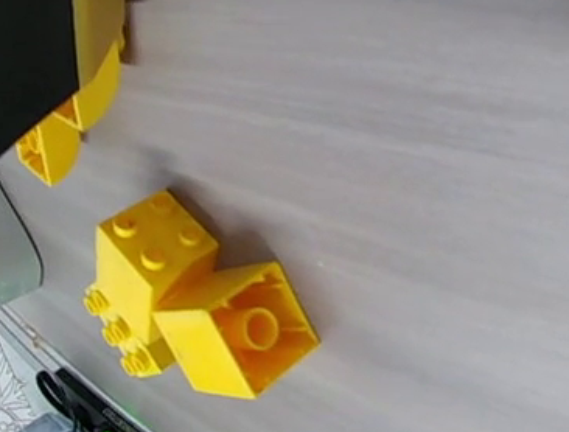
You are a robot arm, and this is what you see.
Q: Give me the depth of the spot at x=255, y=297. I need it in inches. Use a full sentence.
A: Along the camera's viewing axis, the spot at x=255, y=297 is 8.2 inches out.
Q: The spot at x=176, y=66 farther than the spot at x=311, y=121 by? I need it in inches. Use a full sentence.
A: Measured from the camera, the spot at x=176, y=66 sits behind the spot at x=311, y=121 by 1.3 inches.
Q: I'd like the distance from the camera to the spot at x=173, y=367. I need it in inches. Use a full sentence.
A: The distance between the lens and the spot at x=173, y=367 is 12.2 inches.
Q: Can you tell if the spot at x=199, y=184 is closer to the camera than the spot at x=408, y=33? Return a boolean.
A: false
